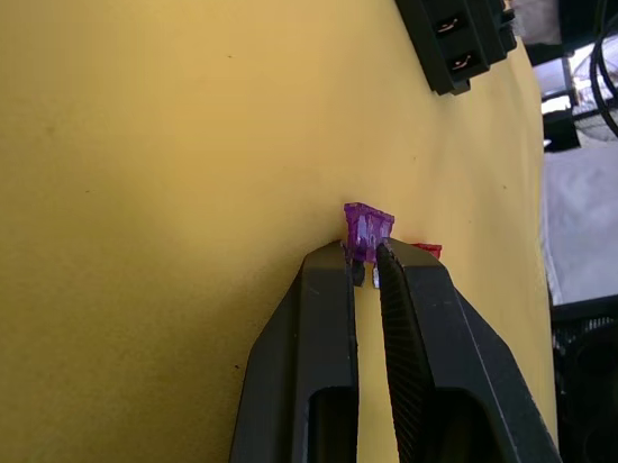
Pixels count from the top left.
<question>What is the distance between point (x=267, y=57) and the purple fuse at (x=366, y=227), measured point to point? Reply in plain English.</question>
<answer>~1.7 inches</answer>
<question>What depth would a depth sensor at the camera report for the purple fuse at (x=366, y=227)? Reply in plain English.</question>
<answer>Close to 4.0 inches.</answer>
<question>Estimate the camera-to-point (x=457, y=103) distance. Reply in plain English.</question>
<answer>8.1 inches, roughly.</answer>
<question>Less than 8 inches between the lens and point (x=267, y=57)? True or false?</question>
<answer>True</answer>
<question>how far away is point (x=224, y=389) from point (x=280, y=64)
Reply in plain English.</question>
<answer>Just about 2.6 inches.</answer>
